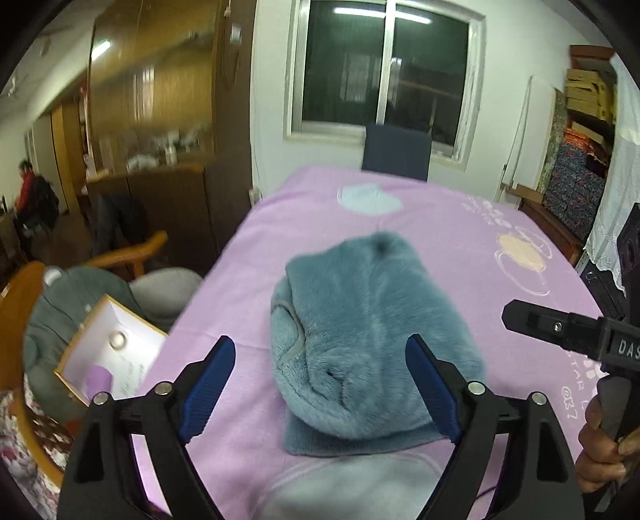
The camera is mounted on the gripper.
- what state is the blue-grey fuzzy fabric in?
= It's folded up into a bundle.
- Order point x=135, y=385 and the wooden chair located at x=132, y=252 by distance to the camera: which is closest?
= point x=135, y=385
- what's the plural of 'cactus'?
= Cacti or cactuses
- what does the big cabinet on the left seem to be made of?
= Wood and glass
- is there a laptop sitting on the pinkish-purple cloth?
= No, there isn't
